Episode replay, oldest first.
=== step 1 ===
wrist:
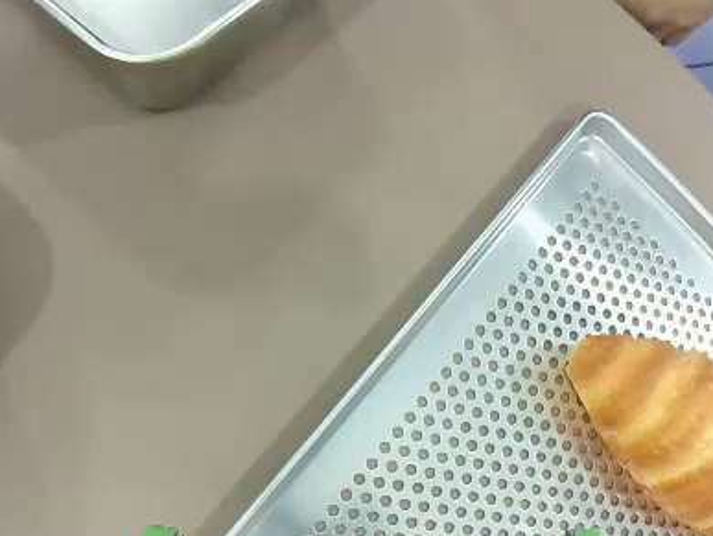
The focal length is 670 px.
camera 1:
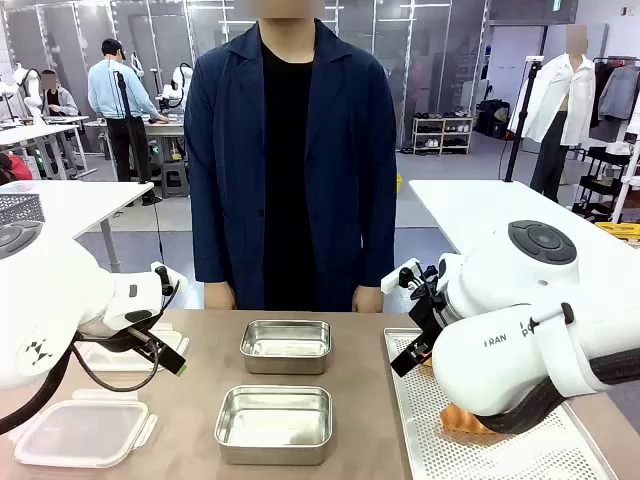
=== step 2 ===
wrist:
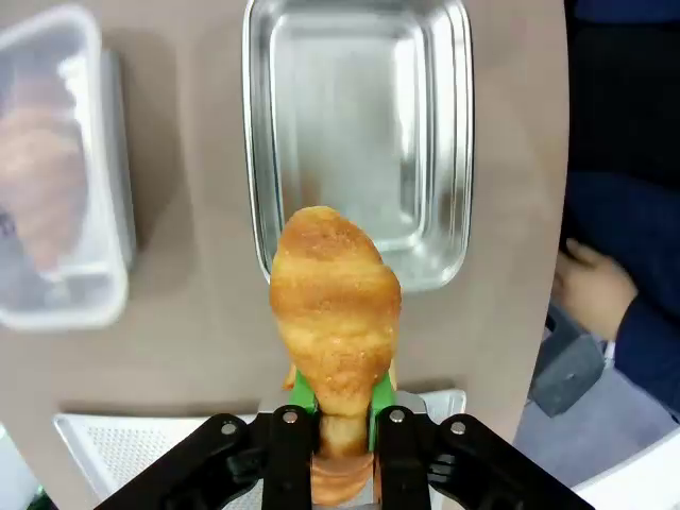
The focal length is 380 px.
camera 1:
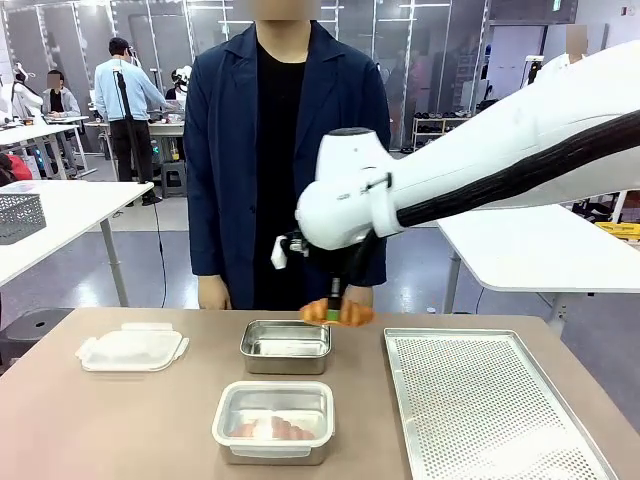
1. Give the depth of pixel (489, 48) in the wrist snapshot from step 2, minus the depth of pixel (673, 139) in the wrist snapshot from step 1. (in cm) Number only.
-8.6
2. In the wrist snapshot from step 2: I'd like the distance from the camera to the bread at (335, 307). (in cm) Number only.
11.1
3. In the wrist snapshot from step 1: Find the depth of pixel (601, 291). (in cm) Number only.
29.6
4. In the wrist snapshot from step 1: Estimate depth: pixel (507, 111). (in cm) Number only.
31.1
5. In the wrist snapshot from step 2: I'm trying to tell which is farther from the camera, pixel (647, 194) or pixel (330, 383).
pixel (647, 194)
